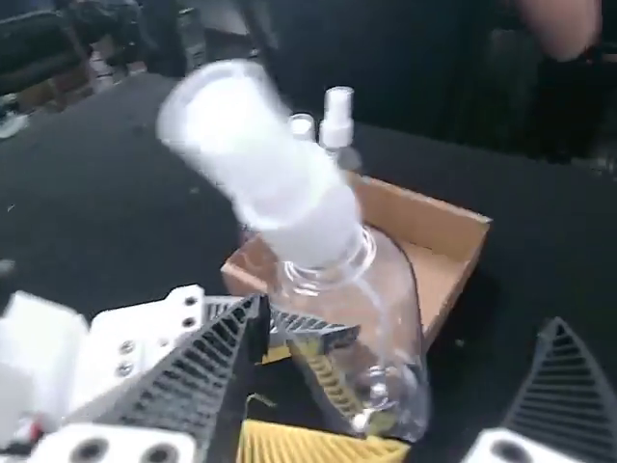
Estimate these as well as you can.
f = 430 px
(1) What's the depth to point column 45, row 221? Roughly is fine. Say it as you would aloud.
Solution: forty-eight centimetres
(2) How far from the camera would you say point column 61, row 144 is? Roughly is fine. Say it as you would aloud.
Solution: fifty-seven centimetres
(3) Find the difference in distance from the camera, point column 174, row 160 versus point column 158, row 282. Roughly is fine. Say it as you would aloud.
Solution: thirteen centimetres
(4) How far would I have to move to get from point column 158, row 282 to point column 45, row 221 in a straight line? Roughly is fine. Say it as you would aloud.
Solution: eighteen centimetres
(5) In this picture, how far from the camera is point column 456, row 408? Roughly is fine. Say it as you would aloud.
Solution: thirty centimetres
